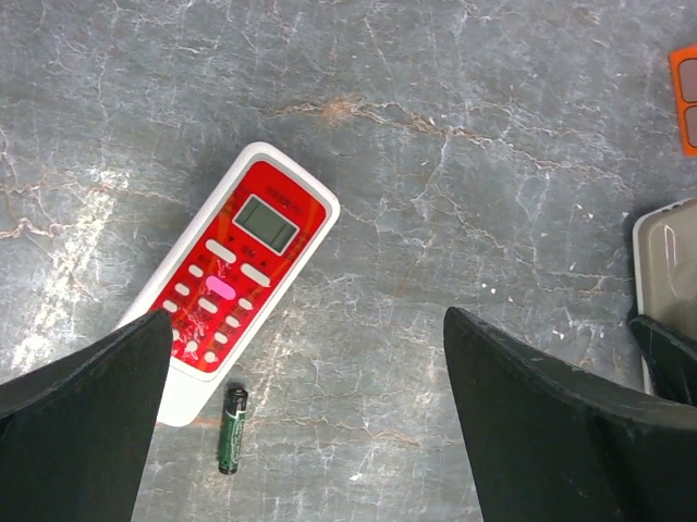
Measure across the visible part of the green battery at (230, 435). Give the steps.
Physical span ≈ 4.4 cm
Edges: (225, 473), (238, 386)
Apparent span = √((238 - 225)² + (473 - 386)²) = 88 px
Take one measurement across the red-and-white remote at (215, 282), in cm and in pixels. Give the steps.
Physical span ≈ 5.2 cm
Edges: (170, 250), (265, 318)
Apparent span = √((265 - 170)² + (318 - 250)²) = 117 px
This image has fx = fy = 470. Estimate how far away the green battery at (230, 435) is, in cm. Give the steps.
Depth = focal length × physical span / apparent span = 470 × 4.4 / 88 = 23.5 cm
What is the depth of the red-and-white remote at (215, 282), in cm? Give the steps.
Depth = focal length × physical span / apparent span = 470 × 5.2 / 117 = 20.9 cm
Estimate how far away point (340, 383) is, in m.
0.253
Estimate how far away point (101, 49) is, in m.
0.198
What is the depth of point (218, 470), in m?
0.236
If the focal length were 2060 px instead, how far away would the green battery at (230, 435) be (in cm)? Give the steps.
Depth = focal length × physical span / apparent span = 2060 × 4.4 / 88 = 103.0 cm
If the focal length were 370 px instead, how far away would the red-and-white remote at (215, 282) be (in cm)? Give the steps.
Depth = focal length × physical span / apparent span = 370 × 5.2 / 117 = 16.4 cm
